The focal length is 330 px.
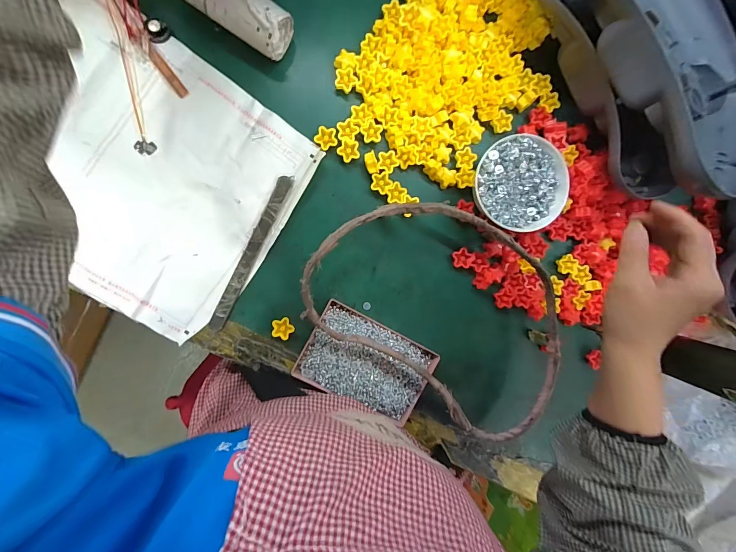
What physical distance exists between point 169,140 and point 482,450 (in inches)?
22.15

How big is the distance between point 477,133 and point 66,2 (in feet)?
1.55

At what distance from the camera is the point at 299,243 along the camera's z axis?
417mm

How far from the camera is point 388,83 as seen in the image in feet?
1.28

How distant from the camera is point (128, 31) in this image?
0.37 metres

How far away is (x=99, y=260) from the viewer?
0.38 m

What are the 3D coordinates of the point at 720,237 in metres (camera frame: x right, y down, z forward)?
(0.483, -0.052, 0.458)

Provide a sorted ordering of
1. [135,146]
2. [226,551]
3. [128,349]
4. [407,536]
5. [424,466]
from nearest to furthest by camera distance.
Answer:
[226,551] → [407,536] → [424,466] → [135,146] → [128,349]

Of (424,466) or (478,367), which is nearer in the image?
(424,466)

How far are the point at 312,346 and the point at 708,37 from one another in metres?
0.62

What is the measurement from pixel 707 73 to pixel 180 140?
65.5 centimetres

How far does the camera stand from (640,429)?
11.35 inches

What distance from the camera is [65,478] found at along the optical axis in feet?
0.50

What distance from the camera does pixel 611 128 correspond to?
38.6cm

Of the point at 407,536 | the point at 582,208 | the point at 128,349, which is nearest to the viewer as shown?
the point at 407,536

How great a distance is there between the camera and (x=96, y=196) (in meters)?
0.37

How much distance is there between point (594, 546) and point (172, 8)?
2.255ft

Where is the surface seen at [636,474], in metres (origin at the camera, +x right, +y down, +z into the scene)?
(0.226, 0.167, 0.280)

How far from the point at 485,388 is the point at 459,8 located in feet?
1.58

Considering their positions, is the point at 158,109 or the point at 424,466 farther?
the point at 158,109

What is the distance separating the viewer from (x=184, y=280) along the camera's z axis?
39.6 cm

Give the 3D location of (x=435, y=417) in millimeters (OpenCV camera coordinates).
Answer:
(92, 192, 454)

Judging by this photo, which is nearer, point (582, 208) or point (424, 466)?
point (424, 466)
